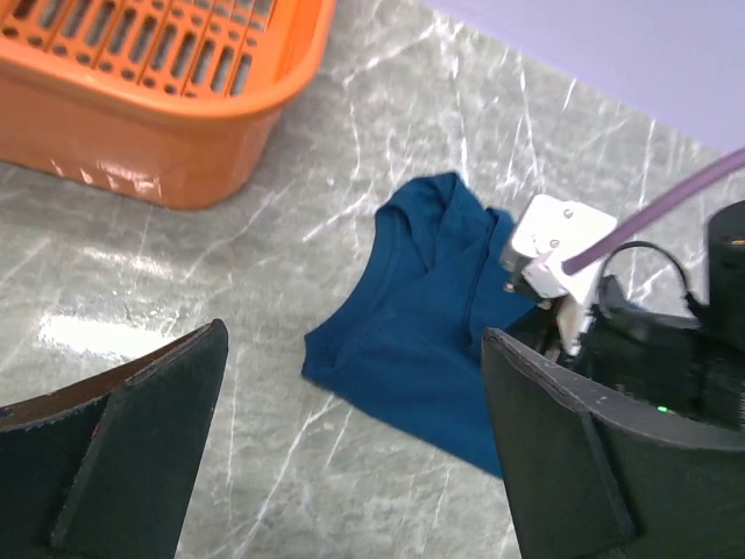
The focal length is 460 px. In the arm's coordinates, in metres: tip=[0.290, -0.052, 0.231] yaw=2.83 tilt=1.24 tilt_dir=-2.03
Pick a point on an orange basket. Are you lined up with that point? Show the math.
Orange basket: at (146, 99)
Where the gripper would land if it went straight down: (247, 392)
Error right in the picture ≈ -0.081 m
Error up in the picture ≈ 0.106 m
Picture right, in the arm's axes = (cos(yaw), sin(yaw)) = (cos(2.83), sin(2.83)) = (-0.952, 0.307)
Picture up, in the arm's axes = (-sin(yaw), cos(yaw)) = (-0.307, -0.952)
Move = error right · picture right + error up · picture up = -0.081 · (-0.952, 0.307) + 0.106 · (-0.307, -0.952) = (0.045, -0.126) m
New position = tip + move = (0.290, -0.052) + (0.045, -0.126) = (0.335, -0.178) m
Distance to move = √(0.045² + (-0.126)²) = 0.134 m
Lined up (within 0.02 m)? 0.134 ≥ 0.02, so no
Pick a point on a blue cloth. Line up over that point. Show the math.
Blue cloth: at (397, 352)
Where the gripper would land if it went straight down: (247, 392)
Error right in the picture ≈ 0.112 m
Error up in the picture ≈ 0.035 m
Picture right, in the arm's axes = (cos(yaw), sin(yaw)) = (cos(2.83), sin(2.83)) = (-0.952, 0.307)
Picture up, in the arm's axes = (-sin(yaw), cos(yaw)) = (-0.307, -0.952)
Move = error right · picture right + error up · picture up = 0.112 · (-0.952, 0.307) + 0.035 · (-0.307, -0.952) = (-0.117, 0.001) m
New position = tip + move = (0.290, -0.052) + (-0.117, 0.001) = (0.173, -0.051) m
Distance to move = √((-0.117)² + 0.001²) = 0.117 m
Lined up to begin with (within 0.02 m)? 0.117 ≥ 0.02, so no
